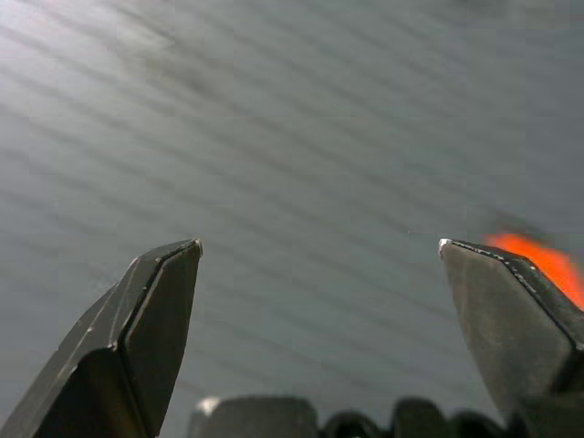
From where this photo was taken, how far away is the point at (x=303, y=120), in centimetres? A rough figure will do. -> 20
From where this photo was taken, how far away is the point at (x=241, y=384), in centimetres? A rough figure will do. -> 18
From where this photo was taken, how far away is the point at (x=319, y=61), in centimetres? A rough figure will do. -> 20
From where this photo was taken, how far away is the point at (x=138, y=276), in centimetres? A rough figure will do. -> 8
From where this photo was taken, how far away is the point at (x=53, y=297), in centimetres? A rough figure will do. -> 18
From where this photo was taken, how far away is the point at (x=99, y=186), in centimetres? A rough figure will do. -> 19
